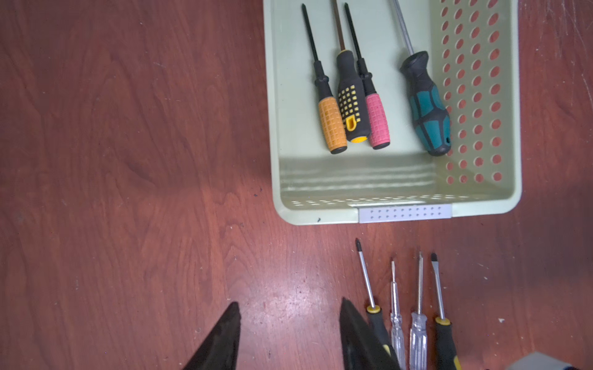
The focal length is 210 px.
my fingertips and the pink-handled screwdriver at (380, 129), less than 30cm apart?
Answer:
Yes.
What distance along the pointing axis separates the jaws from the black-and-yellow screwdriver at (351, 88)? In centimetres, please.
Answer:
18.2cm.
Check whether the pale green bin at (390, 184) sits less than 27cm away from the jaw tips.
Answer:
Yes.
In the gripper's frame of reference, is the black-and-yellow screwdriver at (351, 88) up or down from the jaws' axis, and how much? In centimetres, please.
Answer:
8.0cm up.
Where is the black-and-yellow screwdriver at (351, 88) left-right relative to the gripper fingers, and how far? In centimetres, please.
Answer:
6.6cm to the right.
